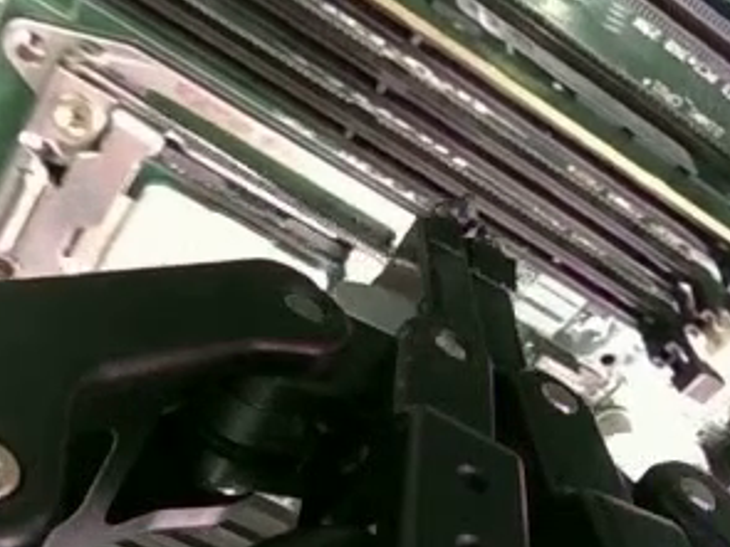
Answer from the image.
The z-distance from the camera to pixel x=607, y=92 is 16 centimeters.
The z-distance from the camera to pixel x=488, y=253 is 15 centimeters.
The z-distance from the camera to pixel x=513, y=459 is 10 centimeters.
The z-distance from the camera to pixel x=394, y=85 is 17 centimeters.
